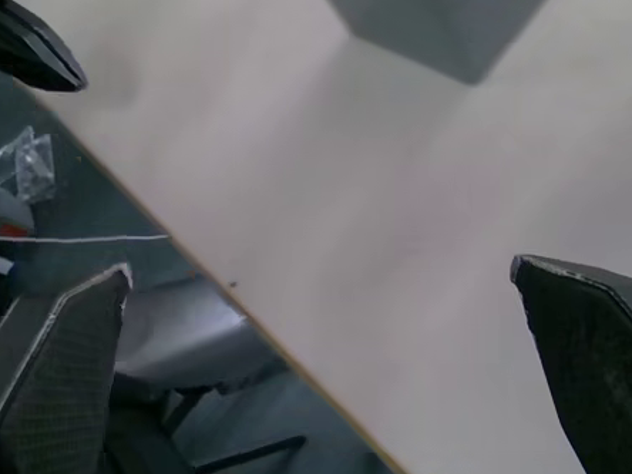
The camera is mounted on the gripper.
Q: Compare the point at column 598, row 274 with the point at column 151, row 178: which one is closer to the camera? Answer in a sentence.
A: The point at column 598, row 274 is in front.
Q: Camera-to-point at column 369, row 157 range in cm? Answer in a sentence.
A: The depth is 22.0 centimetres.
Q: Please tell me the depth of the point at column 345, row 318 as seen from the camera. (Unit: cm) Answer in a sentence.
A: It's roughly 20.0 centimetres from the lens.
Q: Is the point at column 138, row 148 nearer the camera than the point at column 118, row 301, or is it the reverse? Answer in a sentence.
A: It's the point at column 118, row 301.
